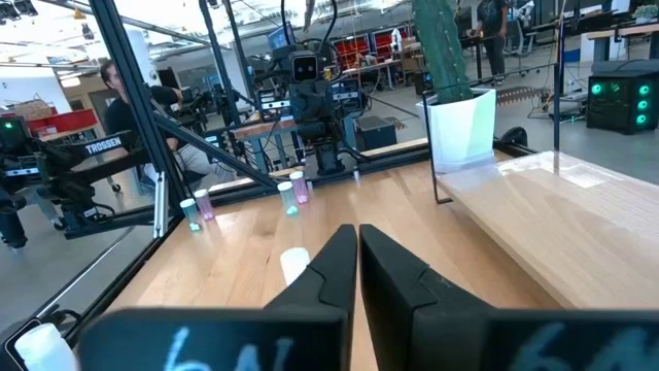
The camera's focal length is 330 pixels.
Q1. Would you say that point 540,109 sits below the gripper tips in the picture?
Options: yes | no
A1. no

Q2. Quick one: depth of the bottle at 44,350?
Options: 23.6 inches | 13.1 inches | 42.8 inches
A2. 13.1 inches

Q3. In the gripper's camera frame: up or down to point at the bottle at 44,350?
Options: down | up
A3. down

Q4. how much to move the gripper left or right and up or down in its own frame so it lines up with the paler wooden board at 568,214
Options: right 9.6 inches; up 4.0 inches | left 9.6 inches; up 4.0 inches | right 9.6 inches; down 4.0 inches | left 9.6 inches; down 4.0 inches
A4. right 9.6 inches; down 4.0 inches

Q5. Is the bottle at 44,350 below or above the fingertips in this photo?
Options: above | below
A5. below

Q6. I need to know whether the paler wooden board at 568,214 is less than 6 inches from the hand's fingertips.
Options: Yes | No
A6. No

